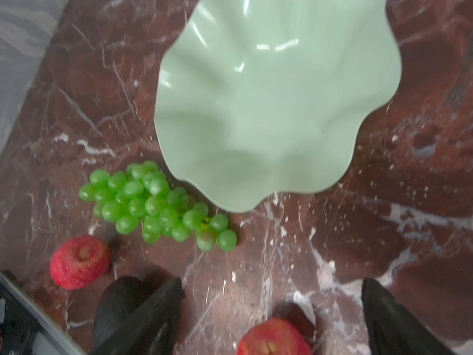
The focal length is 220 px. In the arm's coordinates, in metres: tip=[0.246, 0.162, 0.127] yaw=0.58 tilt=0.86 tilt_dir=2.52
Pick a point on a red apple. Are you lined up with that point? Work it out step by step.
Red apple: at (273, 338)
Spot straight below the gripper: (316, 263)
Error right in the image ≈ -0.029 m
Error up in the image ≈ -0.046 m
Image right, in the arm's axes = (cos(yaw), sin(yaw)) = (cos(0.58), sin(0.58)) = (0.836, 0.548)
Image up, in the arm's axes = (-sin(yaw), cos(yaw)) = (-0.548, 0.836)
Move = error right × image right + error up × image up = -0.029 × (0.836, 0.548) + (-0.046) × (-0.548, 0.836) = (0.001, -0.054) m
New position = tip + move = (0.246, 0.162) + (0.001, -0.054) = (0.247, 0.108) m
Distance to move = √(0.001² + (-0.054)²) = 0.054 m
Lined up (within 0.02 m)? 0.054 ≥ 0.02, so no
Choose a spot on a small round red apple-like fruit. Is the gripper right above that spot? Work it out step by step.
Small round red apple-like fruit: at (82, 259)
Spot straight below the gripper: (316, 263)
Error right in the image ≈ -0.262 m
Error up in the image ≈ 0.000 m
Image right, in the arm's axes = (cos(yaw), sin(yaw)) = (cos(0.58), sin(0.58)) = (0.836, 0.548)
Image up, in the arm's axes = (-sin(yaw), cos(yaw)) = (-0.548, 0.836)
Move = error right × image right + error up × image up = -0.262 × (0.836, 0.548) + 0.000 × (-0.548, 0.836) = (-0.219, -0.144) m
New position = tip + move = (0.246, 0.162) + (-0.219, -0.144) = (0.027, 0.018) m
Distance to move = √((-0.219)² + (-0.144)²) = 0.262 m
Lined up (within 0.02 m)? 0.262 ≥ 0.02, so no
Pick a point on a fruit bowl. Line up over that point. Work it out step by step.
Fruit bowl: at (280, 66)
Spot straight below the gripper: (316, 263)
Error right in the image ≈ -0.023 m
Error up in the image ≈ 0.195 m
Image right, in the arm's axes = (cos(yaw), sin(yaw)) = (cos(0.58), sin(0.58)) = (0.836, 0.548)
Image up, in the arm's axes = (-sin(yaw), cos(yaw)) = (-0.548, 0.836)
Move = error right × image right + error up × image up = -0.023 × (0.836, 0.548) + 0.195 × (-0.548, 0.836) = (-0.126, 0.150) m
New position = tip + move = (0.246, 0.162) + (-0.126, 0.150) = (0.120, 0.312) m
Distance to move = √((-0.126)² + 0.150²) = 0.196 m
Lined up already (within 0.02 m)? 0.196 ≥ 0.02, so no
